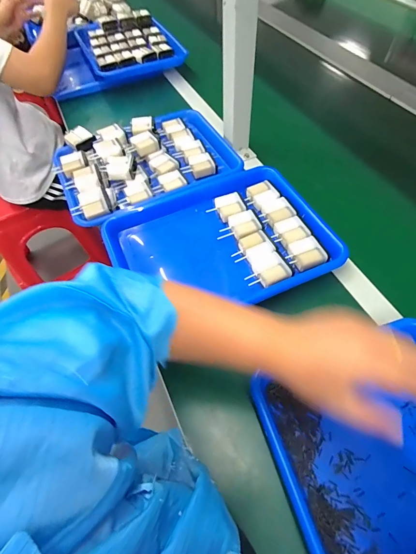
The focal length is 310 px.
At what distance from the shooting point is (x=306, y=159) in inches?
38.95

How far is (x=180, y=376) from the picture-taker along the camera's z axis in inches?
22.70

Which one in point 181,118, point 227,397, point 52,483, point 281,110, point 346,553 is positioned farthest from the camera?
point 281,110

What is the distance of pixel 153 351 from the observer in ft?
0.89

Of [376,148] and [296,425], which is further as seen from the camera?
[376,148]

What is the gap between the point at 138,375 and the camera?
0.27m

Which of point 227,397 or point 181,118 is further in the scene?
point 181,118

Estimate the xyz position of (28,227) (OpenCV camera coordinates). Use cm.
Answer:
(-61.6, -17.1, 105.5)

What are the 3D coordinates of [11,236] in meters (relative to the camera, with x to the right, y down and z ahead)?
(-0.669, -0.137, 1.044)

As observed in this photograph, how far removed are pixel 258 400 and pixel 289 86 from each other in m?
1.19

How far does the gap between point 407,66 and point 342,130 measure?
0.37 m

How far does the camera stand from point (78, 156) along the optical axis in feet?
1.95

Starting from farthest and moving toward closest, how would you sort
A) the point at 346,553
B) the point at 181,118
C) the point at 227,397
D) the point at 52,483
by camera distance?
1. the point at 181,118
2. the point at 227,397
3. the point at 346,553
4. the point at 52,483

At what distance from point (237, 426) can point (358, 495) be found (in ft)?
0.84

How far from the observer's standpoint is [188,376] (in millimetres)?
577

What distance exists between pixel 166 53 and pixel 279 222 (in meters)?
0.64

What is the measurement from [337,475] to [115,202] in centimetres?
51.3

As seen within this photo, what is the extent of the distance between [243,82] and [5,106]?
2.025 feet

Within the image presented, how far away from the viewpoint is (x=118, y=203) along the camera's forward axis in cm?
55.5

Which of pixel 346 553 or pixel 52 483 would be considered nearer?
pixel 52 483

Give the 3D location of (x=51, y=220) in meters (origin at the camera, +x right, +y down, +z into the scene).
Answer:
(-0.550, -0.199, 1.075)

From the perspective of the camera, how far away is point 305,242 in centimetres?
47.7

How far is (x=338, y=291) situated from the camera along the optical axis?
464 millimetres
